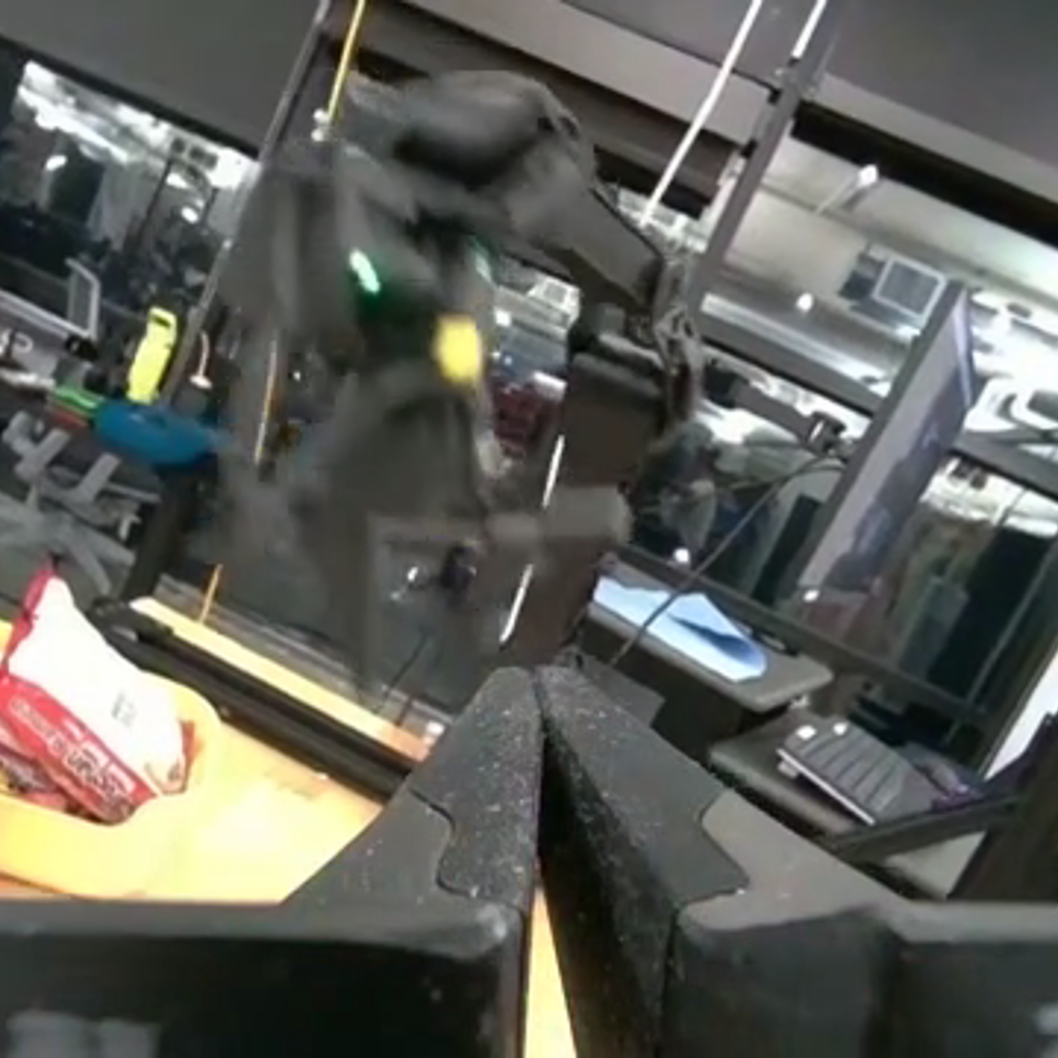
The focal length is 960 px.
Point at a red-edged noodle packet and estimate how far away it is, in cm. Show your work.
Location: (86, 709)
Opposite edges: (14, 636), (165, 792)
Span in pixels = √((165 − 14)² + (792 − 636)²) = 217 px
Real span ≈ 11.7 cm
Depth = focal length × real span ÷ span in pixels = 960 × 11.7 ÷ 217 = 51.8 cm
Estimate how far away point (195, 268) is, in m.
3.449
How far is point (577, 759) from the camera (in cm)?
8.2
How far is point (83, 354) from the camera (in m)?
2.262
